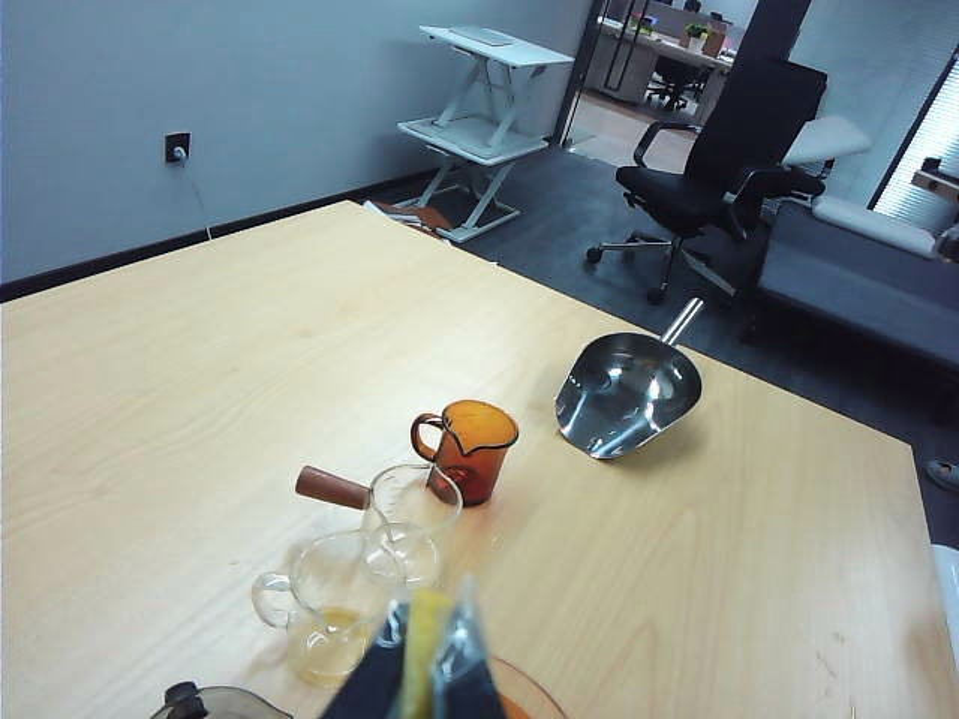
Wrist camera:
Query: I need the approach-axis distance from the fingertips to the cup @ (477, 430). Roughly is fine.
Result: 35 centimetres
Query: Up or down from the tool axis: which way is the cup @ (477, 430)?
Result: down
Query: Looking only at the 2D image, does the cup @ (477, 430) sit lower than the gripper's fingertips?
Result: no
